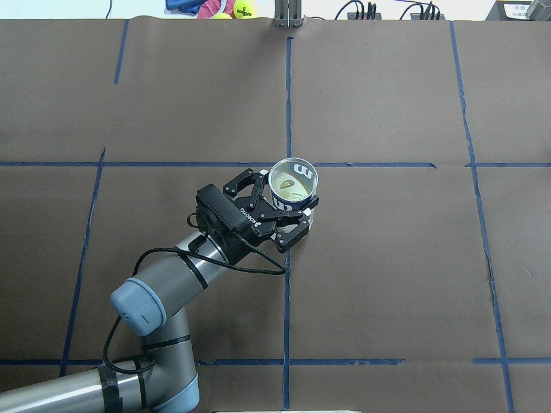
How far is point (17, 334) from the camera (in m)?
0.765
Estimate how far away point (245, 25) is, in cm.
102.9
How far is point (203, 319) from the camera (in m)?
0.783
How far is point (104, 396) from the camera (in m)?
0.573
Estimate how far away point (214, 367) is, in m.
0.752
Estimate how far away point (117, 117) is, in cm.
93.5
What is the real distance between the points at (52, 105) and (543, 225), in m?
1.092
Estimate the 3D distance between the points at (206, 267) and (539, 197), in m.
0.706
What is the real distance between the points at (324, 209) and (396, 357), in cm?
31.4
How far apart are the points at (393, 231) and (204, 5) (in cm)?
83.1
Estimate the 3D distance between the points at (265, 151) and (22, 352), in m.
0.596
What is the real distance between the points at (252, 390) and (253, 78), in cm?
67.5
